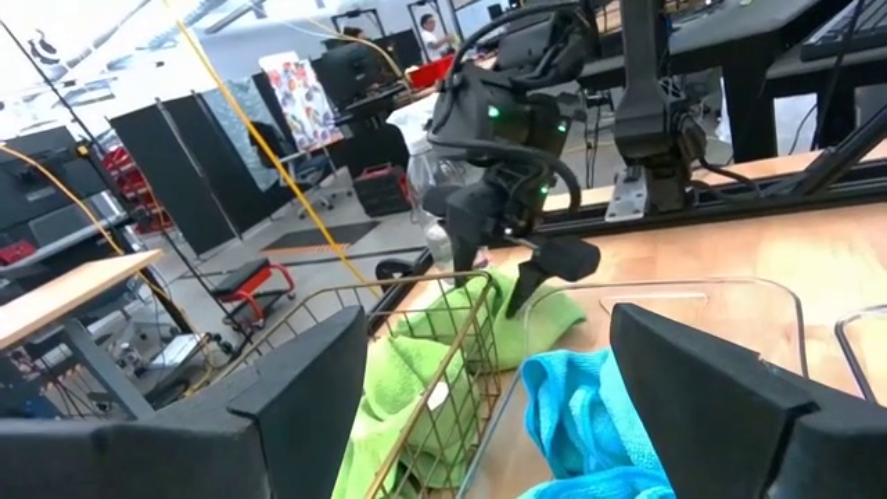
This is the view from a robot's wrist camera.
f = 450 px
To centre the blue towel at 586,431 in the shot, which way should the camera pan, left or right? Format: JSON
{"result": "right"}
If you stood in front of the camera looking at it, would the blue towel at 586,431 be on your left? Format: JSON
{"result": "yes"}
